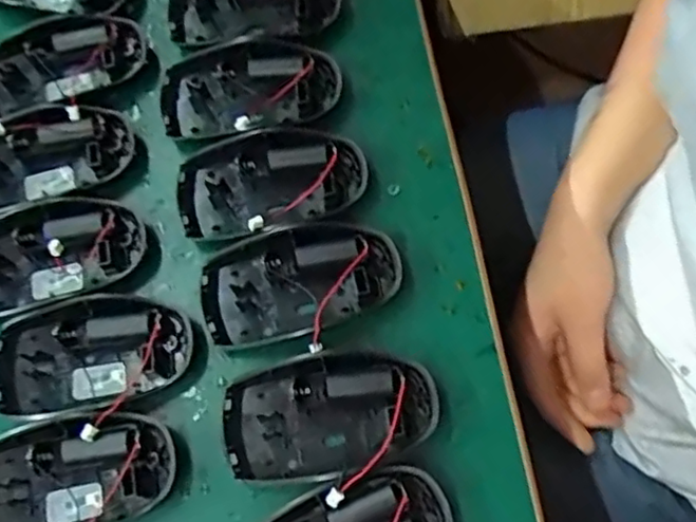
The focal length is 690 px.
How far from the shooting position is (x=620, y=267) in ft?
1.41

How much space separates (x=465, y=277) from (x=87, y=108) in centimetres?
23.5

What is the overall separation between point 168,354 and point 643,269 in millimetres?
282

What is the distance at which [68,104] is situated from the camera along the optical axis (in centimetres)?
40.0

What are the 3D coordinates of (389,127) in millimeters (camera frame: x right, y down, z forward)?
(24, -78, 404)

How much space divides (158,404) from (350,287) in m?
0.12

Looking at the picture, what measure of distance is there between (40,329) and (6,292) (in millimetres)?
32

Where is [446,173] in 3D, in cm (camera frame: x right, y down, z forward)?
(5.6, -4.9, 39.3)

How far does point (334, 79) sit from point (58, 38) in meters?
0.17

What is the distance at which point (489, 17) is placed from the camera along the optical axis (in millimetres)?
509

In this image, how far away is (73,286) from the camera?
38.2cm

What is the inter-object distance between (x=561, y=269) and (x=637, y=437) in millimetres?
115

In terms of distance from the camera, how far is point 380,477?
1.081ft

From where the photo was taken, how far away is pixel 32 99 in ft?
1.39

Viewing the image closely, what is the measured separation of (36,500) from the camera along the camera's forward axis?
34.6 centimetres

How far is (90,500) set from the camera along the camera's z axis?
1.116 feet

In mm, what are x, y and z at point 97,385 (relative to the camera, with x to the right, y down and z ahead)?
(-131, 65, 363)

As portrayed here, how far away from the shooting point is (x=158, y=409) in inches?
13.92

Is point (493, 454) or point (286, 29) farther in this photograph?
point (286, 29)

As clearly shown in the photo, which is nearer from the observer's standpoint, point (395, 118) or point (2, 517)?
point (2, 517)

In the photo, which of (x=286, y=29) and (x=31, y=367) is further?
(x=286, y=29)
